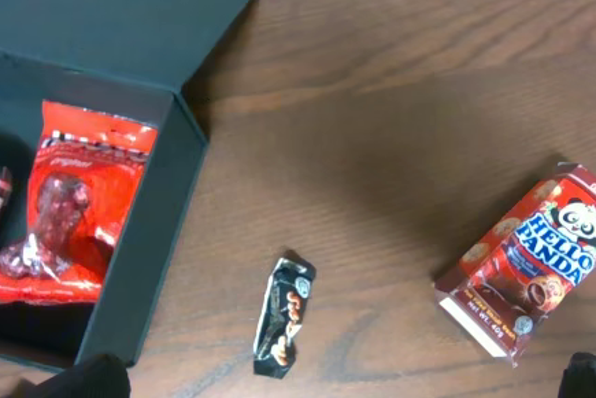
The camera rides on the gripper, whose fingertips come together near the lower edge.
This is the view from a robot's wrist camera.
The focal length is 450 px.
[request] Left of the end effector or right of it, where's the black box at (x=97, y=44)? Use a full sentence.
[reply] To center on the black box at (x=97, y=44), the arm must translate left.
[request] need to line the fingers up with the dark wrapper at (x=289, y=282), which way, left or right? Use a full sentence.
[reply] With respect to the fingers, the dark wrapper at (x=289, y=282) is located on the left.
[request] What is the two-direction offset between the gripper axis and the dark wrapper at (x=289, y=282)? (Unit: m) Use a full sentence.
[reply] The in-plane displacement from the gripper axis to the dark wrapper at (x=289, y=282) amounts to 0.039 m to the left and 0.097 m down.
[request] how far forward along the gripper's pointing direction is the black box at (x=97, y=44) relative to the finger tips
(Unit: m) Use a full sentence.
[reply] Along the tool axis, the black box at (x=97, y=44) sits beyond the tool tip by 0.245 m.
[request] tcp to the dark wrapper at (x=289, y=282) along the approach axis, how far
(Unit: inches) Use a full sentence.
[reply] In the pointing direction, the distance still to close between the jaws and the dark wrapper at (x=289, y=282) is 7.9 in.
